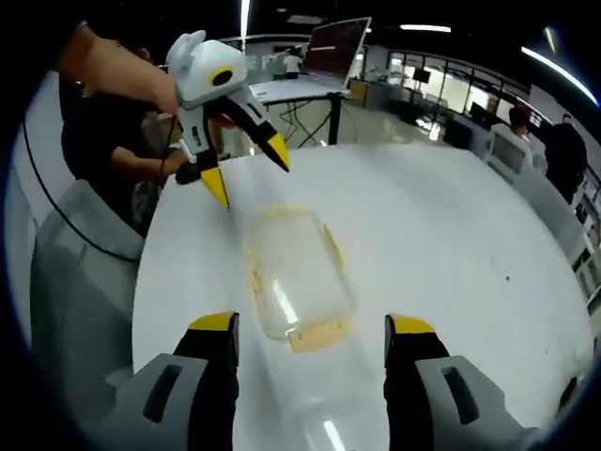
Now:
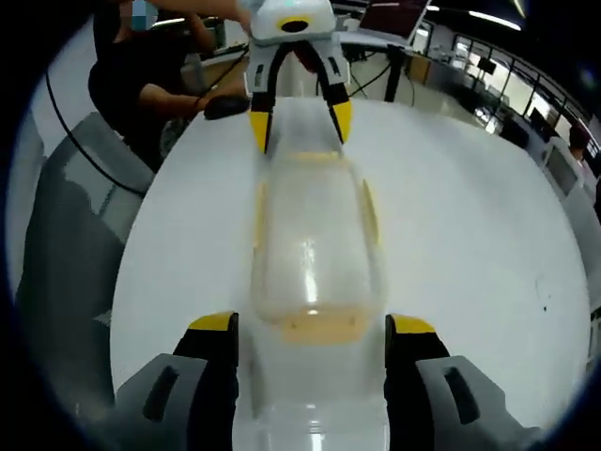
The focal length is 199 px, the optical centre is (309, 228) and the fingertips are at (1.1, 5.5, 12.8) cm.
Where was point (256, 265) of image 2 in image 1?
[260, 302]
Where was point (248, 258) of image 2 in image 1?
[250, 299]
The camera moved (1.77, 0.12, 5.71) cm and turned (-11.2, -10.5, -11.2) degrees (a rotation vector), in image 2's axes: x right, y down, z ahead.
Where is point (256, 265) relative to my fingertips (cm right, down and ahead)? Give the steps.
Same point in image 1: (260, 302)
Lens distortion: too large to triangulate
Depth ≈ 16.5 cm
Right of the camera ≈ -4.5 cm
Down from the camera ≈ 3.2 cm
Offset = (right, down, depth) - fingertips = (-4.5, 3.2, 16.5) - (1.1, 5.5, 12.8) = (-5.6, -2.3, 3.7) cm
Is that point where the fingertips would close? no
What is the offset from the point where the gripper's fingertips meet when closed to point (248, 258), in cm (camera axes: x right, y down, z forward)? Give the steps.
Same point in image 1: (250, 299)
Lens distortion: too large to triangulate
Depth ≈ 16.8 cm
Right of the camera ≈ -5.3 cm
Down from the camera ≈ 2.7 cm
Offset = (right, down, depth) - fingertips = (-5.3, 2.7, 16.8) - (1.1, 5.5, 12.8) = (-6.4, -2.8, 4.0) cm
Is that point where the fingertips would close? no
